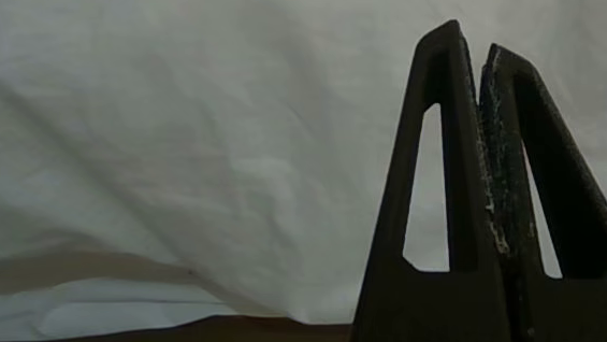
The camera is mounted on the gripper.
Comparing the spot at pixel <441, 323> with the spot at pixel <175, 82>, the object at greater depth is the spot at pixel <175, 82>.
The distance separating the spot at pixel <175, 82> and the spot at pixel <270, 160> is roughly 53 millimetres.
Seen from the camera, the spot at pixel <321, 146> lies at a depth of 312 millimetres.
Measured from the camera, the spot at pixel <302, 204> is 325 millimetres away.
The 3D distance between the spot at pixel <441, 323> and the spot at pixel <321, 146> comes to 235 millimetres.
